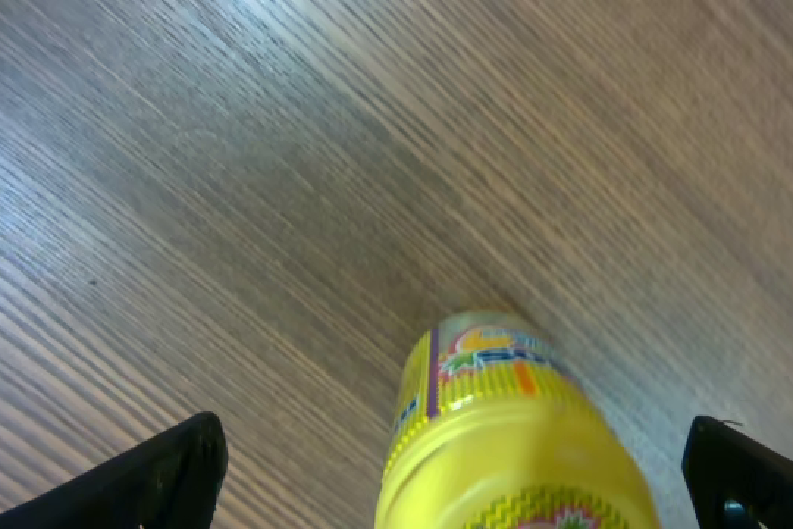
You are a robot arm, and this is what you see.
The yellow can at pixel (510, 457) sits 0.013 m from the gripper's fingertips.
